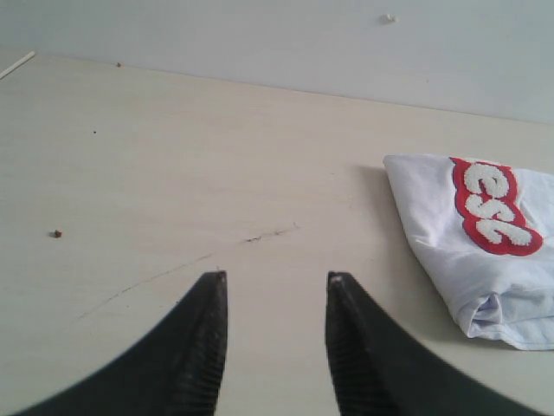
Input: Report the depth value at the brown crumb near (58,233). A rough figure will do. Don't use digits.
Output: thirty-six centimetres
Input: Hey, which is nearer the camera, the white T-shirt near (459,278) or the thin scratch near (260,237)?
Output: the white T-shirt
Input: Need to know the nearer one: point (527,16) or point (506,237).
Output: point (506,237)
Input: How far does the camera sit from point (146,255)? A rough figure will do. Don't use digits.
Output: thirty-five centimetres
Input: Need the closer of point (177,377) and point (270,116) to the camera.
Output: point (177,377)
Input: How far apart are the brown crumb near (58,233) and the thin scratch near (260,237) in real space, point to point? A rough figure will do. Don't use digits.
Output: seventeen centimetres
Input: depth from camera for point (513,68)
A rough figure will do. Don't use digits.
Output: sixty-five centimetres
